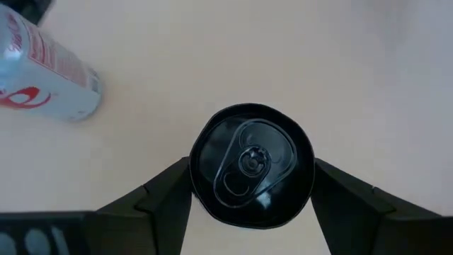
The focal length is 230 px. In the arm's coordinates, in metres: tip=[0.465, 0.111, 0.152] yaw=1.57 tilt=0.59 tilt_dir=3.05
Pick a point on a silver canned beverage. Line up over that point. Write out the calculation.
Silver canned beverage: at (51, 86)
Where the gripper would land: (252, 167)
Offset right in the image ≈ -0.138 m
Offset up in the image ≈ 0.060 m
Image right, in the arm's axes = (cos(yaw), sin(yaw)) = (cos(1.57), sin(1.57)) = (0.001, 1.000)
Image up, in the arm's axes = (-sin(yaw), cos(yaw)) = (-1.000, 0.001)
Move = offset right * image right + offset up * image up = -0.138 * (0.001, 1.000) + 0.060 * (-1.000, 0.001) = (-0.060, -0.138) m
Goal = tip + move = (0.465, 0.111) + (-0.060, -0.138) = (0.405, -0.027) m
Length of the move = sqrt((-0.060)^2 + (-0.138)^2) = 0.150 m
Lined up before moving (within 0.02 m)? 0.150 >= 0.02, so no
